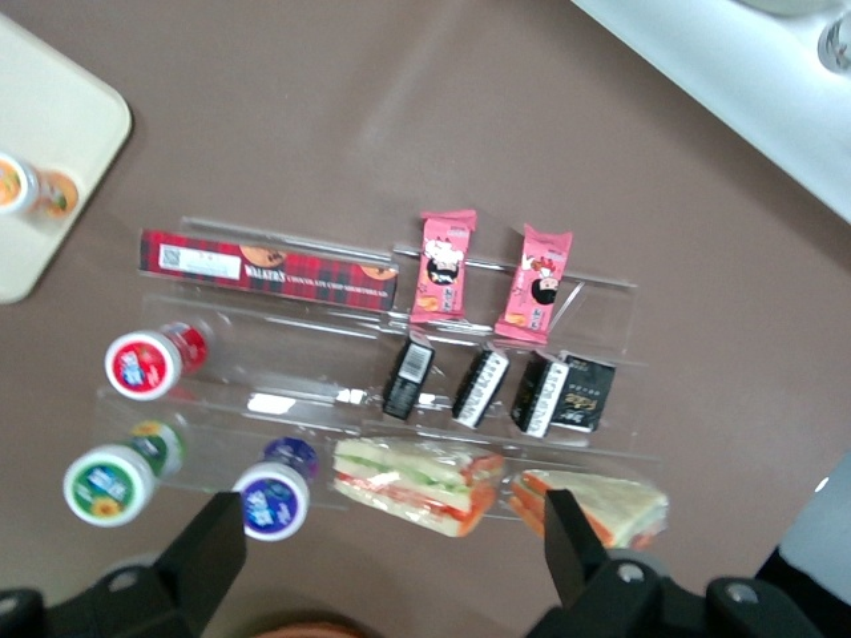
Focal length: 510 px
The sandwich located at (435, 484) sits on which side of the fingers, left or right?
right
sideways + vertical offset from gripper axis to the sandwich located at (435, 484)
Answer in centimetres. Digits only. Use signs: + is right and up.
(1.2, -9.6)
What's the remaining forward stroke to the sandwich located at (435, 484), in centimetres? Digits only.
21.1
